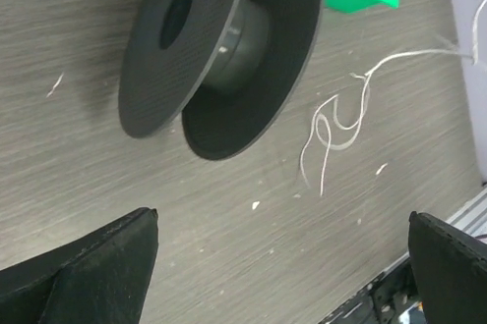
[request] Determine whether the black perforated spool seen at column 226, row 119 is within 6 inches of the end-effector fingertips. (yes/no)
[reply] No
